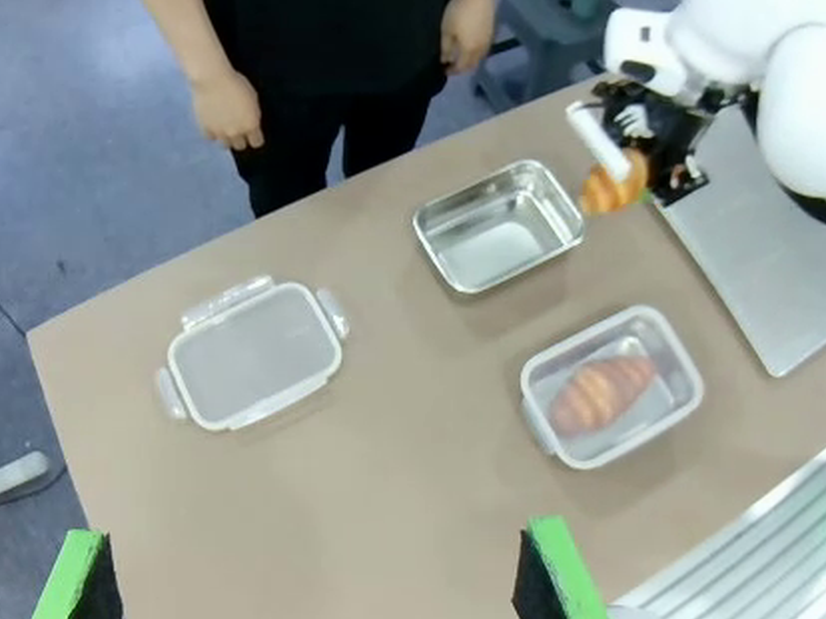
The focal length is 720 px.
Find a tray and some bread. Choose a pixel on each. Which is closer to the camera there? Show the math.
Tray: at (493, 230), depth: about 87.4 cm
Bread: at (605, 386), depth: about 74.2 cm
Comparison: 74.2 < 87.4
Closer: bread
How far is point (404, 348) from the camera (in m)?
0.826
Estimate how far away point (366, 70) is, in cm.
89.1
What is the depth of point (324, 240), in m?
0.886
